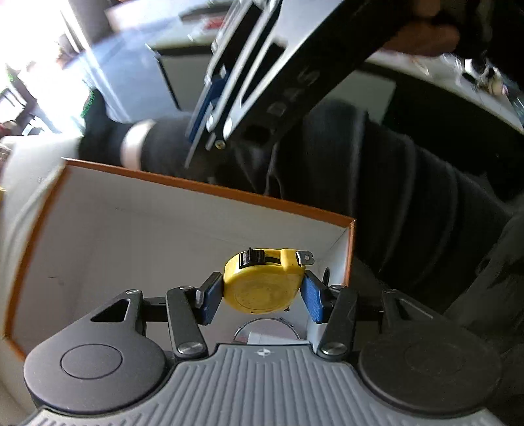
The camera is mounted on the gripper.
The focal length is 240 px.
- Locate the round yellow plastic tape measure and estimate the distance from the camera (mm).
- (263, 281), 117 millimetres
